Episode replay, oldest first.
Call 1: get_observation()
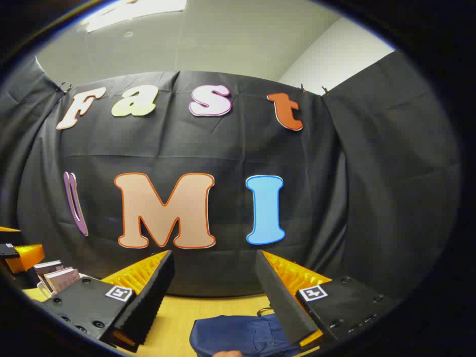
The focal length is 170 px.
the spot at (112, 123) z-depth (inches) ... 20.2
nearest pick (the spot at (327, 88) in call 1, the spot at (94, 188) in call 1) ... spot at (94, 188) in call 1
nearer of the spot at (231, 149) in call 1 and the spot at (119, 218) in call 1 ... spot at (119, 218) in call 1
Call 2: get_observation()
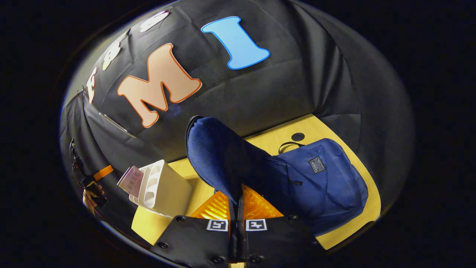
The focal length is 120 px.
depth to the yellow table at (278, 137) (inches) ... 18.5
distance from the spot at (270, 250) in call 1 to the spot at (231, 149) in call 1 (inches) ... 18.8
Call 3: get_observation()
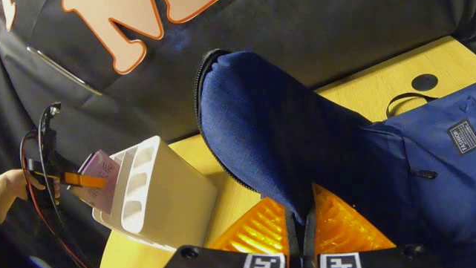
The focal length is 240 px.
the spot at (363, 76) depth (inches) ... 18.0
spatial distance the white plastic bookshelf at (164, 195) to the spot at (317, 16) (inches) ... 18.4
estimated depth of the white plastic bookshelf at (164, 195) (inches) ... 16.1
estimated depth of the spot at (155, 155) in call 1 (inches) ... 21.5
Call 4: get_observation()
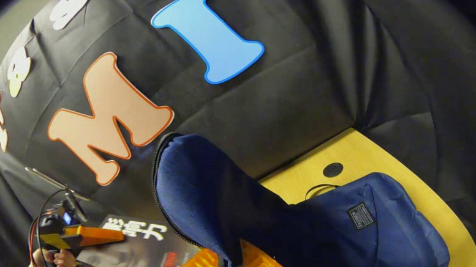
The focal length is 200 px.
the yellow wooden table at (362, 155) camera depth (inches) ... 16.7
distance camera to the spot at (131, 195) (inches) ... 22.1
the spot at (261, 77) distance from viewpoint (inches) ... 17.8
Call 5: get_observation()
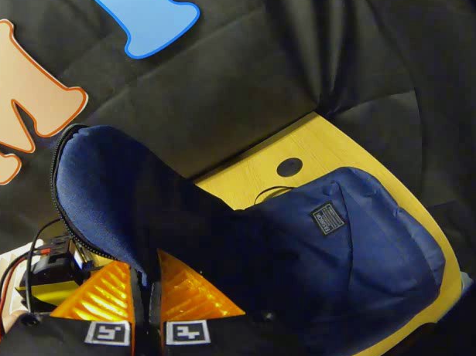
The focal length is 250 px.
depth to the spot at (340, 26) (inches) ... 16.9
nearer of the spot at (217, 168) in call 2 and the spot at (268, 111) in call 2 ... spot at (217, 168) in call 2
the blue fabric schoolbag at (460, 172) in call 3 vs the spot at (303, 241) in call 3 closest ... spot at (303, 241) in call 3
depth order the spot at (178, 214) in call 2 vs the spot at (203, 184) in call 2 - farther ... spot at (203, 184) in call 2
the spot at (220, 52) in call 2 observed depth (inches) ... 12.4
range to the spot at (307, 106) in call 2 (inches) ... 18.0
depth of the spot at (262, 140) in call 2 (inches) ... 19.7
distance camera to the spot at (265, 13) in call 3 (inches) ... 15.2
